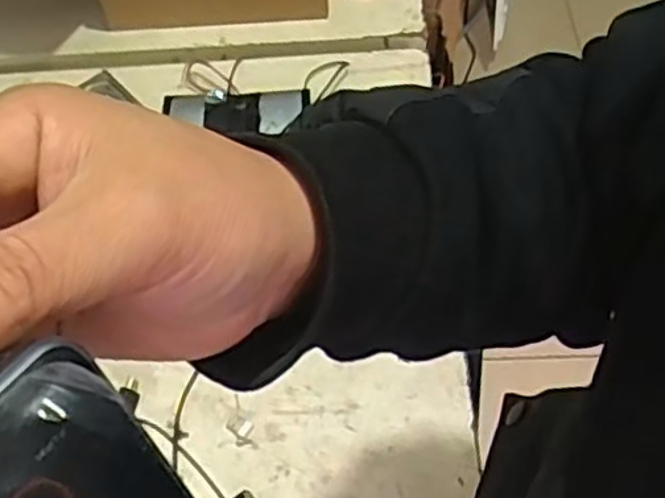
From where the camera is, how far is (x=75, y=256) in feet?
0.558

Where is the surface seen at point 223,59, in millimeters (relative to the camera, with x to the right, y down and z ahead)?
(-118, -206, 903)

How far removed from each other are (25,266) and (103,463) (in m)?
0.041

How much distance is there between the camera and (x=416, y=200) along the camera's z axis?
10.29 inches

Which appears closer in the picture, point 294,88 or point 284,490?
point 284,490

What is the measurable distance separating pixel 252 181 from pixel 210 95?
671 mm

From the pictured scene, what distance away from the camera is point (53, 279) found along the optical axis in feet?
0.550

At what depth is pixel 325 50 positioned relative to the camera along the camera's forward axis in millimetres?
908

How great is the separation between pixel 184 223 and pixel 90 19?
812mm

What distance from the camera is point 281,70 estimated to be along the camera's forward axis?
0.892 m

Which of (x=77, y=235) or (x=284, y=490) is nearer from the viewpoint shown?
(x=77, y=235)

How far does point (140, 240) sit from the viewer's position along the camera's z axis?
0.585ft

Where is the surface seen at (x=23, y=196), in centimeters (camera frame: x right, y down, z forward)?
(-7.3, -1.2, 19.5)

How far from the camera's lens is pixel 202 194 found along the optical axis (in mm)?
193

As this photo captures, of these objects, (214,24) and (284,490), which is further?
(214,24)

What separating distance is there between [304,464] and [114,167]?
1.690ft

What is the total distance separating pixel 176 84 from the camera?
0.879m

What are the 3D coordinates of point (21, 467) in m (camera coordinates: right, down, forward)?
(-0.054, 0.038, 0.148)

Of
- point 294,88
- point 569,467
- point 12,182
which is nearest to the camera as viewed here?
point 12,182

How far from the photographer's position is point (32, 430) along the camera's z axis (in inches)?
5.89

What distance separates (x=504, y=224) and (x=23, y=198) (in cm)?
16.7

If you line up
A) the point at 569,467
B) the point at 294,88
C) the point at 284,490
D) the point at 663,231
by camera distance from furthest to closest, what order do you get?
the point at 294,88
the point at 284,490
the point at 569,467
the point at 663,231

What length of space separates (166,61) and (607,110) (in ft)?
2.233
